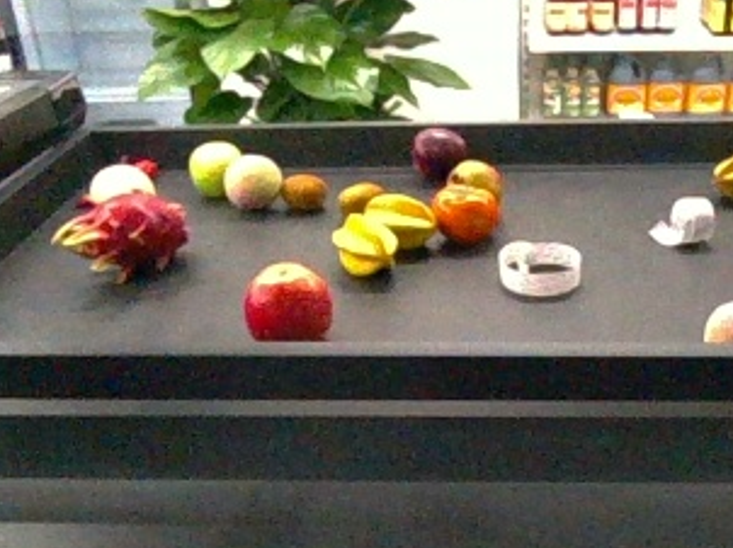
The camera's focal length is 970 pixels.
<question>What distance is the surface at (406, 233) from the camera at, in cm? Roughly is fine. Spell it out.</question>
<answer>One hundred twenty-six centimetres.</answer>
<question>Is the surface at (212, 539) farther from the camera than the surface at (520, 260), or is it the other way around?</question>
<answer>The surface at (520, 260).</answer>
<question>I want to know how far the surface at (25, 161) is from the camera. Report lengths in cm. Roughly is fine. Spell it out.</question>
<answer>One hundred fifty-six centimetres.</answer>
